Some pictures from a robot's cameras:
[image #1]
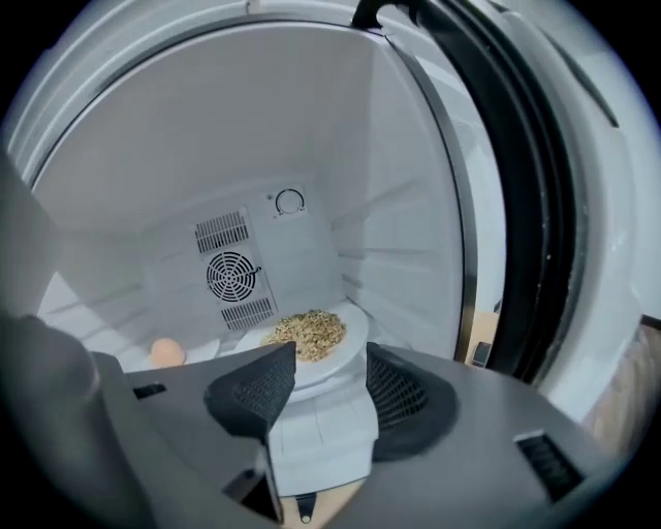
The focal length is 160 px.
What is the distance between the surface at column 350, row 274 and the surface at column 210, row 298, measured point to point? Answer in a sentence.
Measured in 3D, the distance from the surface at column 350, row 274 to the surface at column 210, row 298 is 23.4 centimetres.

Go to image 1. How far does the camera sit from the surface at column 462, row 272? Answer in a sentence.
The picture puts the surface at column 462, row 272 at a depth of 7.5 centimetres.

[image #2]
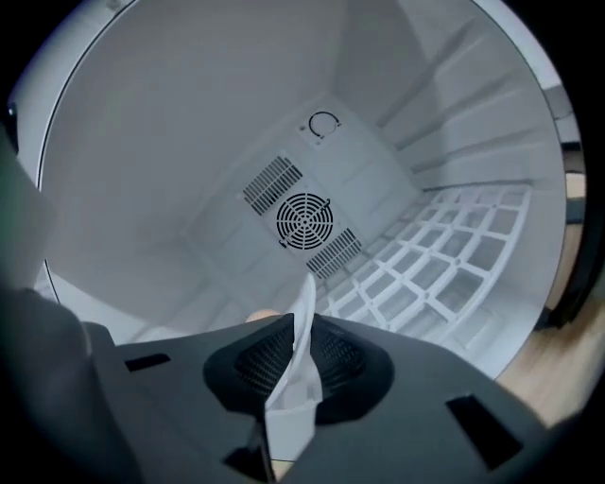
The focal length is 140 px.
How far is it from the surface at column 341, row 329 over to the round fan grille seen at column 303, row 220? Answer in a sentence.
The round fan grille seen at column 303, row 220 lies at a distance from the surface at column 341, row 329 of about 15.6 centimetres.

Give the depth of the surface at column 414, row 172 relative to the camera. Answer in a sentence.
From the lens, the surface at column 414, row 172 is about 16.5 centimetres away.

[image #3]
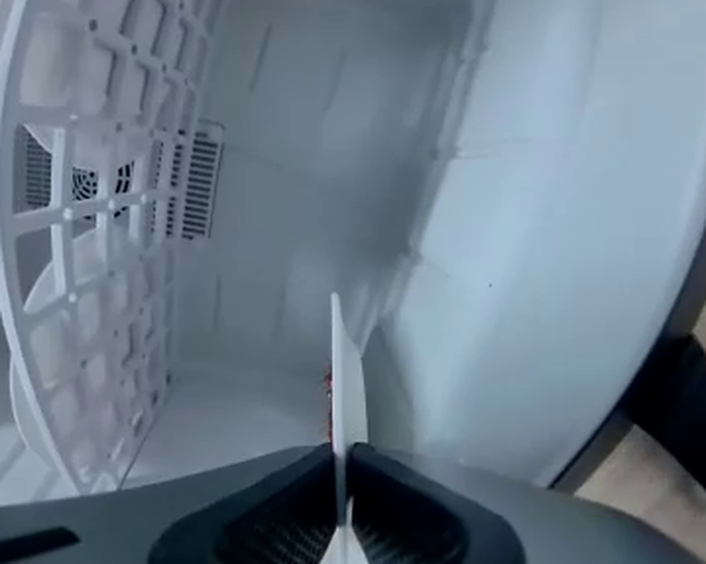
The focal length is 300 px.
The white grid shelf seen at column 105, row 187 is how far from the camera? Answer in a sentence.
The white grid shelf seen at column 105, row 187 sits 11.0 centimetres from the camera.

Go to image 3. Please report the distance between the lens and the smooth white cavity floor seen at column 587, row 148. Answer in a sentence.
The smooth white cavity floor seen at column 587, row 148 sits 7.3 centimetres from the camera.

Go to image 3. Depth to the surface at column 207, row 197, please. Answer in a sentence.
Measured from the camera, the surface at column 207, row 197 is 22.1 centimetres away.

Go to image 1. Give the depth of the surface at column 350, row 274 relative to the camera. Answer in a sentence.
Relative to the camera, the surface at column 350, row 274 sits at a depth of 21.1 centimetres.

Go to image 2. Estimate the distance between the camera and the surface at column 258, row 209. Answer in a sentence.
The distance between the lens and the surface at column 258, row 209 is 20.4 centimetres.

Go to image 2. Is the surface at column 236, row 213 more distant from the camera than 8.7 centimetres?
yep

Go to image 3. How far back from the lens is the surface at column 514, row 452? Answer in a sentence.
The surface at column 514, row 452 appears at a camera distance of 7.7 centimetres.

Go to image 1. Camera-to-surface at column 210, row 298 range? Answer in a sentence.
Seen from the camera, the surface at column 210, row 298 lies at a depth of 22.3 centimetres.

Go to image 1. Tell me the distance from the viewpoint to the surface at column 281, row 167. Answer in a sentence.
From the lens, the surface at column 281, row 167 is about 19.8 centimetres away.

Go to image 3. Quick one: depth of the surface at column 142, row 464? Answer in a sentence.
The picture puts the surface at column 142, row 464 at a depth of 16.2 centimetres.

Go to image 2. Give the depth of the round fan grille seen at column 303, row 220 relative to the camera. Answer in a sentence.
In camera coordinates, the round fan grille seen at column 303, row 220 has a depth of 20.4 centimetres.

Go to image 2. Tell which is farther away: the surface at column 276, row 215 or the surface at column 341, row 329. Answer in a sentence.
Of the surface at column 276, row 215 and the surface at column 341, row 329, the camera is farther from the surface at column 276, row 215.

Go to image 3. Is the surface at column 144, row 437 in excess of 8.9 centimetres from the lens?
yep

